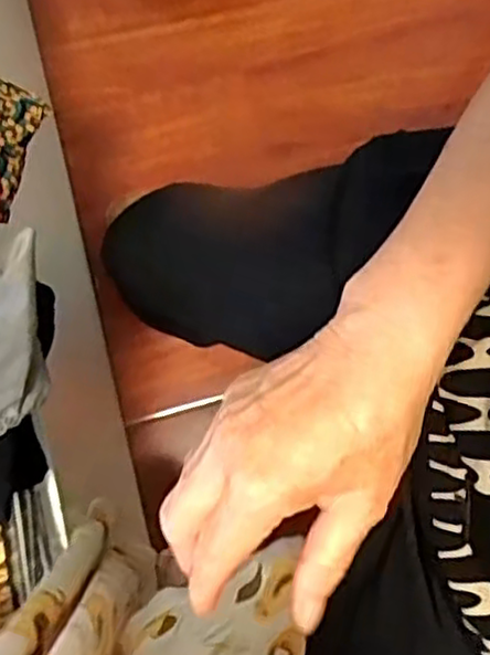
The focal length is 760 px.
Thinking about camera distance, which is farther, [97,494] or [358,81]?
[358,81]

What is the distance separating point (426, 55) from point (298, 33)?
0.190m

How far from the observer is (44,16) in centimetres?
107.4

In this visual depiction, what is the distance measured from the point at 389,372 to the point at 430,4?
36.26 inches

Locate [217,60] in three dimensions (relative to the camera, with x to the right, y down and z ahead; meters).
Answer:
(-0.039, -0.376, 1.046)

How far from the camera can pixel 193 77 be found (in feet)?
3.394

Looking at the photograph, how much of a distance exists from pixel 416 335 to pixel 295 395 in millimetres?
54

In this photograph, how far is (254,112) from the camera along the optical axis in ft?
3.476

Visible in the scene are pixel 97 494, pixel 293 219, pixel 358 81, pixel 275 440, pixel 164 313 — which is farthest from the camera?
pixel 358 81

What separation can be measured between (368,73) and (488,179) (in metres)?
0.801

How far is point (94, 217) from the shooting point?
1017 millimetres

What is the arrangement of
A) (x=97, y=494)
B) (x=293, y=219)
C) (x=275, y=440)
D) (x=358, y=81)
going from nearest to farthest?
(x=275, y=440) → (x=293, y=219) → (x=97, y=494) → (x=358, y=81)

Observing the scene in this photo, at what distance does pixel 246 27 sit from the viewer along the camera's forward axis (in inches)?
41.69

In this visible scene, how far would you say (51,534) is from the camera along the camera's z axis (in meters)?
0.633

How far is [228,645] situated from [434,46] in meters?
0.908

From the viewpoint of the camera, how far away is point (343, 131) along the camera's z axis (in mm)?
1067

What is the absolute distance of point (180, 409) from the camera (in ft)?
3.351

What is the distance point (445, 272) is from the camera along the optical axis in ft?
1.021

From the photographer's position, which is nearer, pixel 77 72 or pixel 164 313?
pixel 164 313

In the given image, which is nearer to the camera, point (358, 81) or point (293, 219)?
point (293, 219)

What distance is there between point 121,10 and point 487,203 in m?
0.898

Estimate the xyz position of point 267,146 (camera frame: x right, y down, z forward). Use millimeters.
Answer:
(32, -258, 1065)

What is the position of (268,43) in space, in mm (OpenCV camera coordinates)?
(33, -406, 1058)
